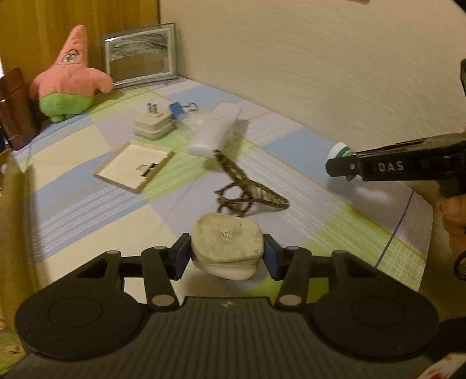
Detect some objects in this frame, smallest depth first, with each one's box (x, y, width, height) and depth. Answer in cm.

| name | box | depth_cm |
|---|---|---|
| white power adapter | [191, 213, 73, 68] | 12.9 |
| white green bottle cap | [327, 142, 29, 40] | 20.0 |
| beige square plastic tray | [92, 141, 82, 52] | 28.2 |
| white power adapter | [134, 103, 40, 37] | 31.2 |
| blue plastic tag | [169, 102, 17, 18] | 32.8 |
| pink starfish plush toy | [29, 25, 84, 97] | 35.4 |
| silver picture frame | [102, 23, 76, 66] | 47.7 |

